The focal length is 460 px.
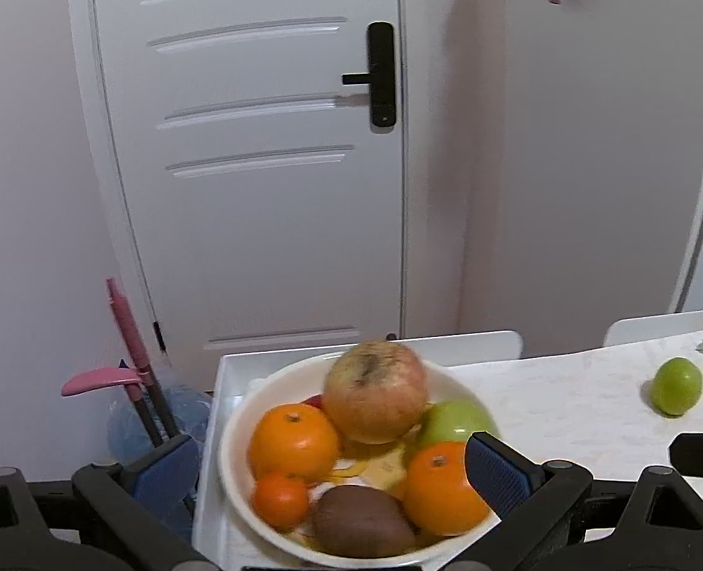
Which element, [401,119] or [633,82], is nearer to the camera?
[633,82]

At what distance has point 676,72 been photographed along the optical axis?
43.4cm

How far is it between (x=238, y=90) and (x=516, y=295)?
2.725ft

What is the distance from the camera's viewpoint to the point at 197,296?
1300 mm

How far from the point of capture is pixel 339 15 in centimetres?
99.6

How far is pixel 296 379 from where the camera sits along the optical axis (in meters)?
0.37

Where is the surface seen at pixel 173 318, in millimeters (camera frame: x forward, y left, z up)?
(1324, 536, -91)

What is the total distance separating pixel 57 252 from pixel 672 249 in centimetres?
111.9

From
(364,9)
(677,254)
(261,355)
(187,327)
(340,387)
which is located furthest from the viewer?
(187,327)

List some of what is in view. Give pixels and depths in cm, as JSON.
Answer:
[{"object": "large reddish apple", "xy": [376, 392], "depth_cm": 28.1}, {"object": "green apple", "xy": [453, 420], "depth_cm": 28.4}, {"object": "white-rimmed table", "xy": [555, 414], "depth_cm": 35.8}, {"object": "small mandarin", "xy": [281, 499], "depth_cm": 24.3}, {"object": "brown kiwi", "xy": [362, 519], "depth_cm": 23.6}]

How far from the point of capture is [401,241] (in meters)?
1.30

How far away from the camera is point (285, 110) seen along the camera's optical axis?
1096 millimetres

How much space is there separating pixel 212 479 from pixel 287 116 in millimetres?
1003

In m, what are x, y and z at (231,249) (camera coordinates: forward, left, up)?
(1.249, 0.330, 0.103)

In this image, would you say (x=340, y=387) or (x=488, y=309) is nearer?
(x=340, y=387)

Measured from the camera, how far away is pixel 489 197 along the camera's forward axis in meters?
1.13

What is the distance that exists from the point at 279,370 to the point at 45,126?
0.86 m

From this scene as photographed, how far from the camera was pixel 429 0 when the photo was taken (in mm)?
994
